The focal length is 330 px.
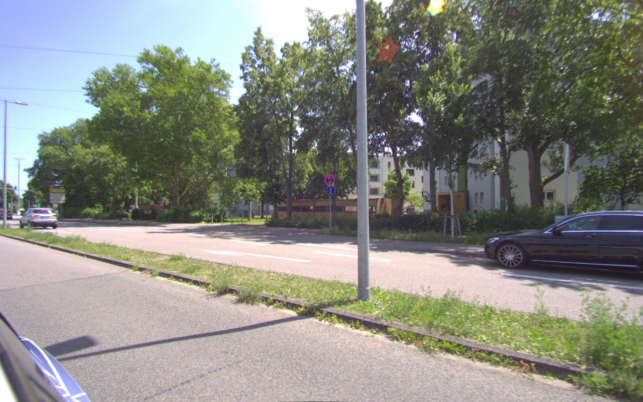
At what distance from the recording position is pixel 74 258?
10.4 metres

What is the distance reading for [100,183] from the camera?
52.6m

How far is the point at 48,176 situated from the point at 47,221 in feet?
117

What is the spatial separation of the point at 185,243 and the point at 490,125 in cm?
1525

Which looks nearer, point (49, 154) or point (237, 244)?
point (237, 244)

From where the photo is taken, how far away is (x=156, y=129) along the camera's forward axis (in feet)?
115

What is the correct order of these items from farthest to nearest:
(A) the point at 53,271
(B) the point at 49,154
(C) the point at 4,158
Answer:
1. (B) the point at 49,154
2. (C) the point at 4,158
3. (A) the point at 53,271

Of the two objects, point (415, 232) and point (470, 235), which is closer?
point (470, 235)

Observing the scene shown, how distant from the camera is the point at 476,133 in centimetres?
1461

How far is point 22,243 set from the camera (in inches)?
607

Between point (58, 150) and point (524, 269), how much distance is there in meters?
64.5

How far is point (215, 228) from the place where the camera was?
1202 inches

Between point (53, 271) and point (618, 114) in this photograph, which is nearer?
point (53, 271)

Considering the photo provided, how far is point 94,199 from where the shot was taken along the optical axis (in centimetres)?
5239

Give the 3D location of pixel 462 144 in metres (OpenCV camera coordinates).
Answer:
(6.37, -2.35, 14.53)

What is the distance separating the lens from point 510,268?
28.4 ft

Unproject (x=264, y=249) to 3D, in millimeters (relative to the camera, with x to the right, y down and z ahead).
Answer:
(-2011, 1873, 12958)

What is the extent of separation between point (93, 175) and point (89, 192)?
1245 cm

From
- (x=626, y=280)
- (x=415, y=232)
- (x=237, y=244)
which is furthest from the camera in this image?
(x=415, y=232)

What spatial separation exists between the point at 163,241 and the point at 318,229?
10930 millimetres

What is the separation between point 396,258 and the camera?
1041 cm

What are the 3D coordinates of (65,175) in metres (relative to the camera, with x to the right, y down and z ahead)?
(-39.79, -3.77, 52.91)

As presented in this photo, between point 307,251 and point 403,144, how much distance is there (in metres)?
11.9
